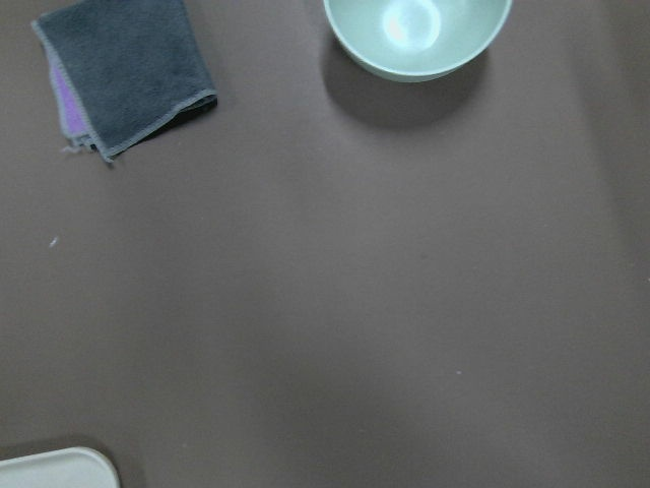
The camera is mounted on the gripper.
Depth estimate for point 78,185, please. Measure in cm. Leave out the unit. 39.0
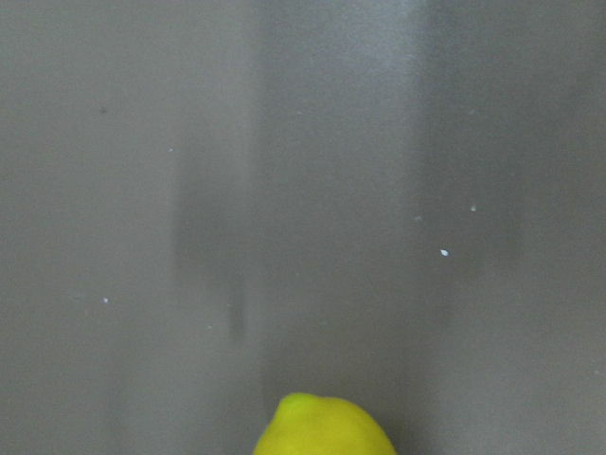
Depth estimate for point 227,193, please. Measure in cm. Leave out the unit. 20.8
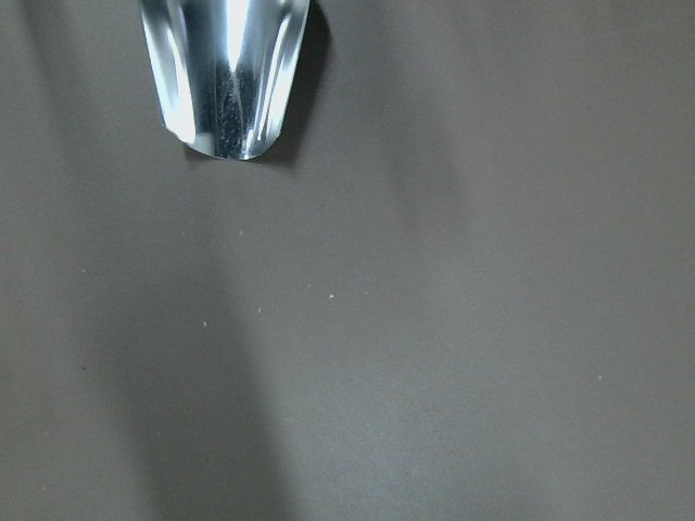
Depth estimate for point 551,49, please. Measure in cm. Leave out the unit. 31.6
